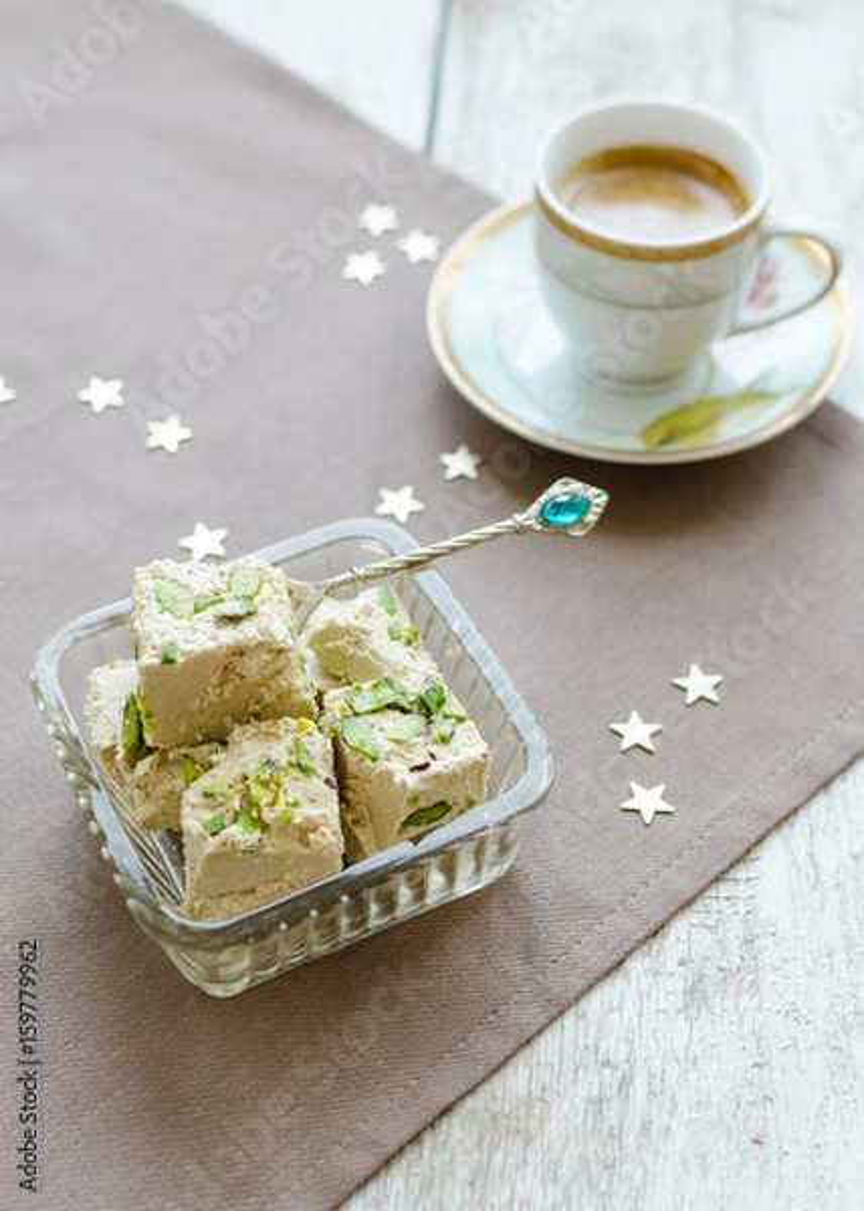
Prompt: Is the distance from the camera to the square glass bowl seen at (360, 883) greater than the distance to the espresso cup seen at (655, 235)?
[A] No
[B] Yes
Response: [A] No

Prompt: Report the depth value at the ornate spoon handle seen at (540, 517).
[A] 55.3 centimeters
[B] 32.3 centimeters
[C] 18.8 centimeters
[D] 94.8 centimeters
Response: [A] 55.3 centimeters

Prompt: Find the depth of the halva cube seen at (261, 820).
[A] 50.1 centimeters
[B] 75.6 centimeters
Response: [A] 50.1 centimeters

